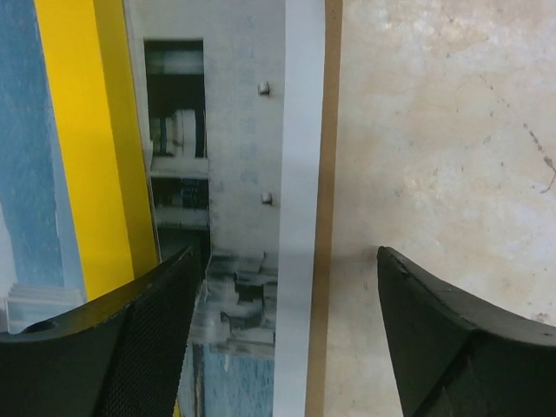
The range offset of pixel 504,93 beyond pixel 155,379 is 0.032 meters.
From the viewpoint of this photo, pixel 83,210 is 0.133 meters away.
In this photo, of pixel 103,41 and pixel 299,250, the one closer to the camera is pixel 103,41.
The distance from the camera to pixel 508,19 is 0.129 meters.
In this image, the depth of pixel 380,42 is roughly 0.136 meters.
